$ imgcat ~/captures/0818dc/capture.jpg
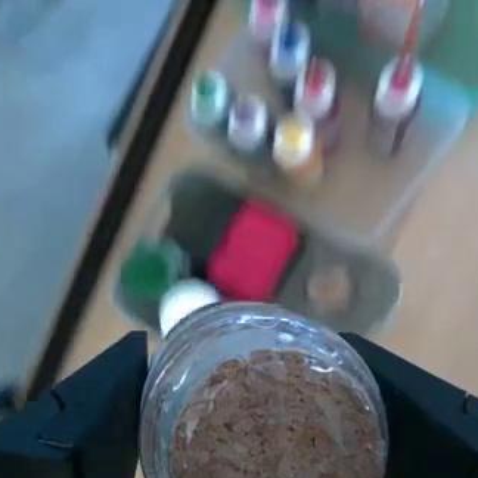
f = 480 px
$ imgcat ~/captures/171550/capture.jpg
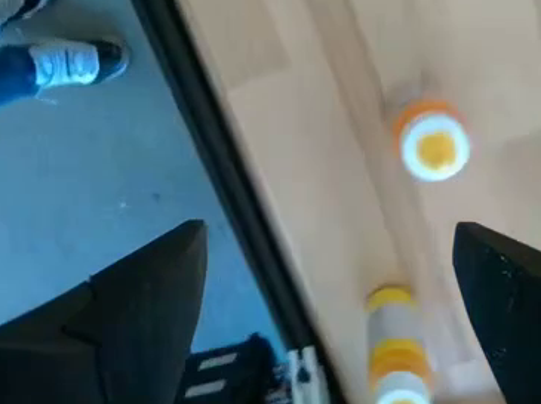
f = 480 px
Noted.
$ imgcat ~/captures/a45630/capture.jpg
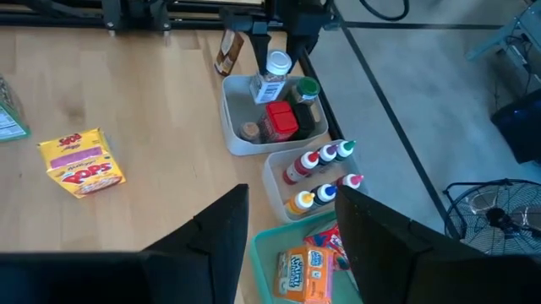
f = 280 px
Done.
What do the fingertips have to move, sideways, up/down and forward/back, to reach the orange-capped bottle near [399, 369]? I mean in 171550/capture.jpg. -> Right by 4.6 cm / down by 13.1 cm / forward by 9.8 cm
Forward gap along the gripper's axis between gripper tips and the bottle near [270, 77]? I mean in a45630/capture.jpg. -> 37.4 cm
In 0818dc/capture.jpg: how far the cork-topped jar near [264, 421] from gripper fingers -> 4.2 cm
